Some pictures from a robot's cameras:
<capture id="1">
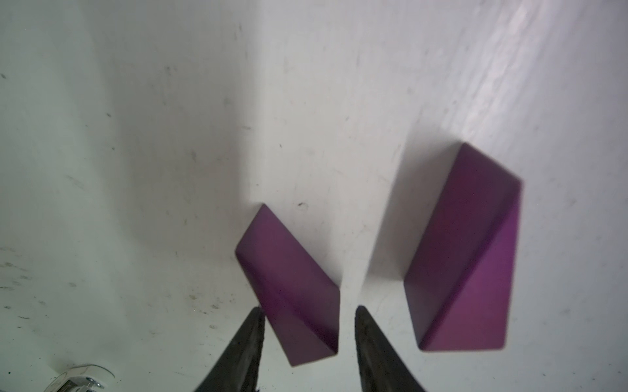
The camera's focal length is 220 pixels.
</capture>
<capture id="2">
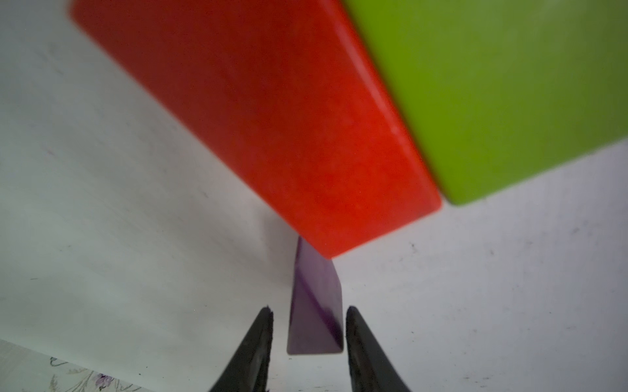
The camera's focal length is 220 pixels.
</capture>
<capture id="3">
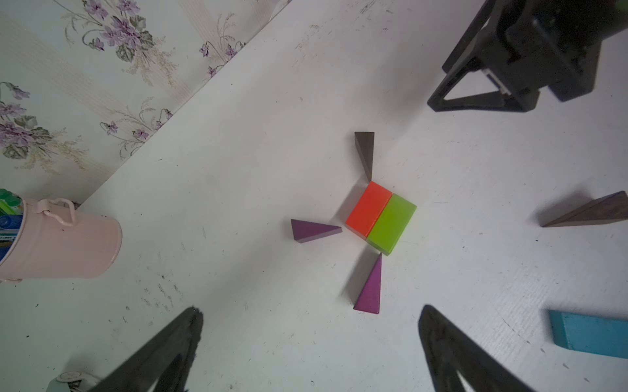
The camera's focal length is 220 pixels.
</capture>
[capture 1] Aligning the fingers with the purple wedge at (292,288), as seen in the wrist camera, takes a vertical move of 1.9 cm up.
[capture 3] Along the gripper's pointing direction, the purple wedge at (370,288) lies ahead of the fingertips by 10.4 cm.
